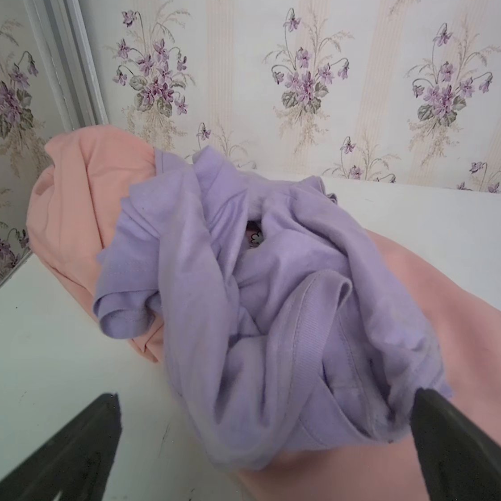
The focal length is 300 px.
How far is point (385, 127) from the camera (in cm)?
47.7
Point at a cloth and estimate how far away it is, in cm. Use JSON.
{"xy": [303, 354], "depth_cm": 15.2}
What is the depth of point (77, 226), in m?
0.266
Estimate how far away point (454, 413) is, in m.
0.080
